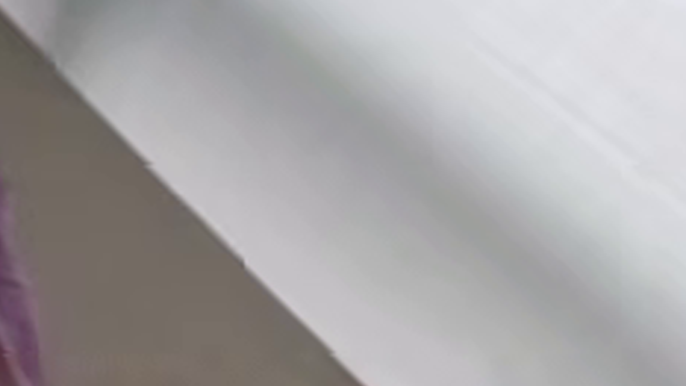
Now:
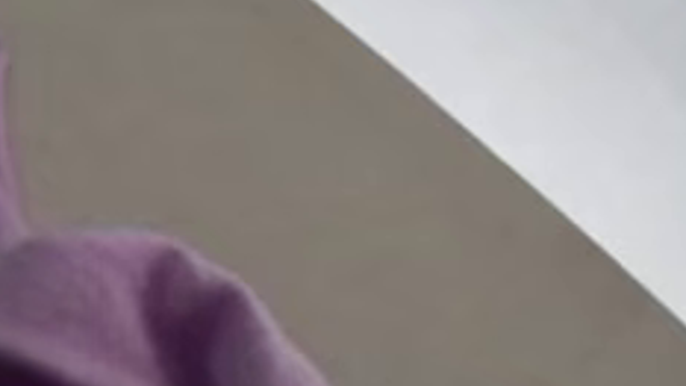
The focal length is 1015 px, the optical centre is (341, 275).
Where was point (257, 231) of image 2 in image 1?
[150, 318]
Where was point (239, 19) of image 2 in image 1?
[153, 213]
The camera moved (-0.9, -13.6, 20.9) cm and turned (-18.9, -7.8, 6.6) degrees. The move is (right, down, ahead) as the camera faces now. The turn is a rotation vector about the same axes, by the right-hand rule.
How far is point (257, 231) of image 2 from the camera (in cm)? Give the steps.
Same point in image 1: (150, 318)
Lens distortion: small
Corrected for the turn = (150, 318) rotated by (18.9, 7.8, -6.6) degrees = (273, -8)
Shift in y = -8 - 231 = -239 px
Pixels from centre = -8 - 275 = -283 px
Depth = (focal length * move down - pixels from centre * move ahead) / shift = (1015 * (-13.6) - (-283) * 20.9) / (-239) = (-13804 - (-5914.7)) / (-239) = -7889.3 / (-239) = 33.0 cm
